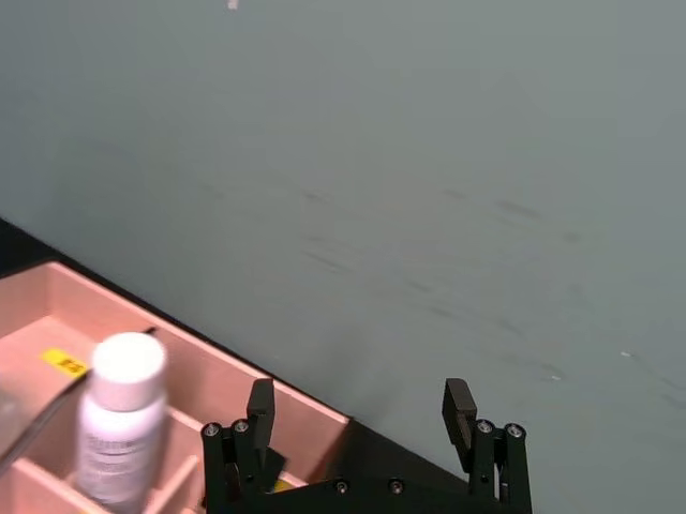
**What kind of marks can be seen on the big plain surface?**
Faint dark smudges and scuffs

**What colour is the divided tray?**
Pale pink

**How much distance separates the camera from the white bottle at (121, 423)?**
21.7 centimeters

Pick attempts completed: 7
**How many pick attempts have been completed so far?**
7 pick attempts

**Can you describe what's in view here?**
A pink tray with compartments sits at the lower left, holding a white bottle with a cap. Behind it is a large, plain grey surface with some faint scuffs. The two black fingers of a gripper reach in from the bottom edge.

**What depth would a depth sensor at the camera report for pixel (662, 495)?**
39.9 centimeters

